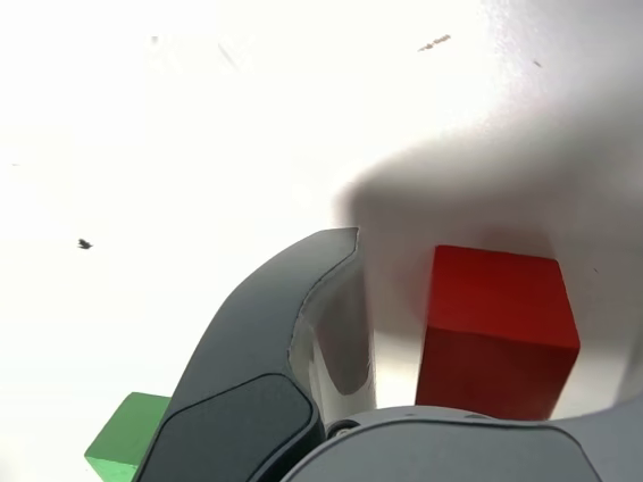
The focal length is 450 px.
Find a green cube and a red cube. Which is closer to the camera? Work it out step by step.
Green cube: at (117, 449), depth ~ 21.8 cm
Red cube: at (501, 341), depth ~ 11.6 cm
Compare the depths: 11.6 < 21.8
Closer: red cube
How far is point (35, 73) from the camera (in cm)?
14.0
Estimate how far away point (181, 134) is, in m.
0.14
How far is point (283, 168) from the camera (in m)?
0.14
